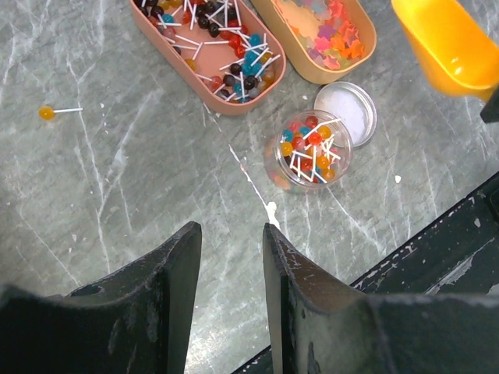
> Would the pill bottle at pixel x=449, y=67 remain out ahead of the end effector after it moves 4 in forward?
I can't spot any pill bottle.
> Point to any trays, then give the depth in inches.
x=226, y=109, 14.8 in
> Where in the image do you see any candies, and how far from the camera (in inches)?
x=307, y=143, 14.1 in
